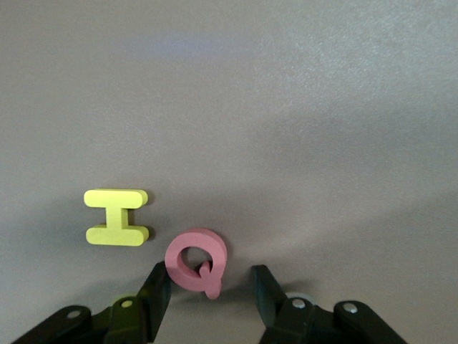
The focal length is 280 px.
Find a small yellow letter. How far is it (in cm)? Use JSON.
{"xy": [118, 233], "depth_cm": 14.3}
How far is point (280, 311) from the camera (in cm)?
10.5
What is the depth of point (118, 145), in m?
0.145
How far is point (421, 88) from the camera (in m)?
0.132
